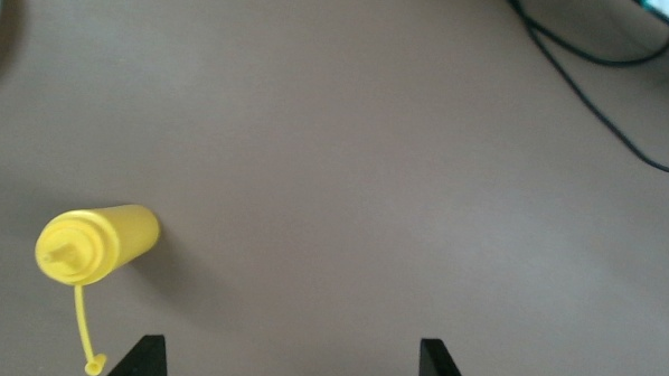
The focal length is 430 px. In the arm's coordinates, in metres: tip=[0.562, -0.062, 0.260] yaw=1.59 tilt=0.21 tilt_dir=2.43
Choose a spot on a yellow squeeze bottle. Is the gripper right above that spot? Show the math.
Yellow squeeze bottle: at (96, 243)
Going straight down, the gripper lands at: (274, 262)
Gap right in the picture ≈ -0.113 m
Gap up in the picture ≈ 0.032 m
Picture right, in the arm's axes = (cos(yaw), sin(yaw)) = (cos(1.59), sin(1.59)) = (-0.019, 1.000)
Picture up, in the arm's axes = (-sin(yaw), cos(yaw)) = (-1.000, -0.019)
Move = gap right × picture right + gap up × picture up = -0.113 × (-0.019, 1.000) + 0.032 × (-1.000, -0.019) = (-0.030, -0.114) m
Target = tip + move = (0.562, -0.062) + (-0.030, -0.114) = (0.532, -0.176) m
Length of the move = √((-0.030)² + (-0.114)²) = 0.118 m
Lined up (within 0.02 m)? 0.118 ≥ 0.02, so no
